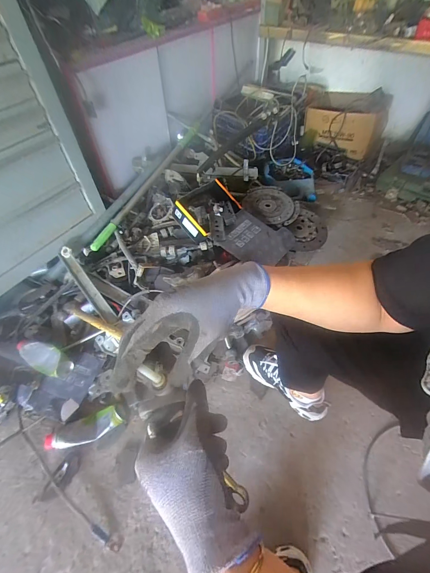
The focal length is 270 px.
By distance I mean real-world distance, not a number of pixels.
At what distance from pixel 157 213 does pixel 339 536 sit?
3.522 feet

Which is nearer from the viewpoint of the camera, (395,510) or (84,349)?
(395,510)

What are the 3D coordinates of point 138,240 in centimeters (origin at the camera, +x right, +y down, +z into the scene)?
(-28.7, -17.0, 100.4)

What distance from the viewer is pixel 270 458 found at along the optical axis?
697mm

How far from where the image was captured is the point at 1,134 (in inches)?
26.57

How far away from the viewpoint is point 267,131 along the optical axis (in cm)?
122.9

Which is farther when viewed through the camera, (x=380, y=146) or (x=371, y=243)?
(x=380, y=146)

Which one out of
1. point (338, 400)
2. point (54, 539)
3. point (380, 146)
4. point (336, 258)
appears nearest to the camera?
point (54, 539)

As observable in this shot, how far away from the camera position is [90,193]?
3.190ft

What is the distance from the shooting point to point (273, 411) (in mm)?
765

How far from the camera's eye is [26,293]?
97.0cm

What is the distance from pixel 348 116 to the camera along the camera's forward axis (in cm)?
133.0

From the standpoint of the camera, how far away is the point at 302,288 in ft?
1.019

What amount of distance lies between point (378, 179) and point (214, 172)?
851 millimetres

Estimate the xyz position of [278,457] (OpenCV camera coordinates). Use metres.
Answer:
(0.164, 0.444, 0.697)

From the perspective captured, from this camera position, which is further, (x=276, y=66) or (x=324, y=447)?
(x=276, y=66)

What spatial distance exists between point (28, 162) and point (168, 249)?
1.530 feet

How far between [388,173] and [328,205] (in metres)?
0.420

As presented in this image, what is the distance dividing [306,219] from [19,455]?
121.2 cm

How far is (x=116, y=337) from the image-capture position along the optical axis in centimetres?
81.6

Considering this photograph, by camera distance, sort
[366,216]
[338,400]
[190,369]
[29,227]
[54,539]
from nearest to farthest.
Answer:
[190,369], [54,539], [338,400], [29,227], [366,216]

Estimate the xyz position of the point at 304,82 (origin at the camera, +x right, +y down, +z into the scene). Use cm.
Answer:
(47.7, -109.0, 144.0)
